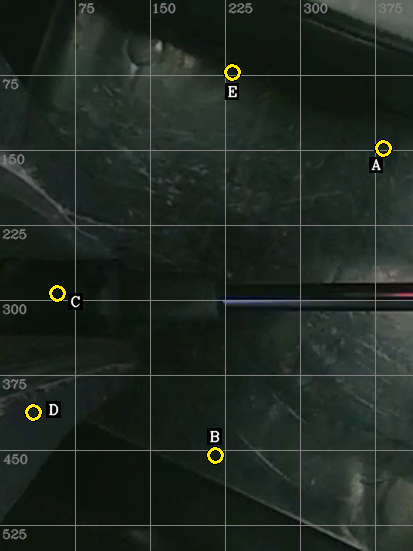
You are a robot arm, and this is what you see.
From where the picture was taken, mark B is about 20.0 centimetres away.
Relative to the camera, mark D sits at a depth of 9.3 centimetres.
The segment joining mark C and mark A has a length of 9.4 centimetres.
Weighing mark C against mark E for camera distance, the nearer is mark C.
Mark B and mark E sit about 9.2 centimetres from each other.
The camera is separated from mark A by 18.7 centimetres.
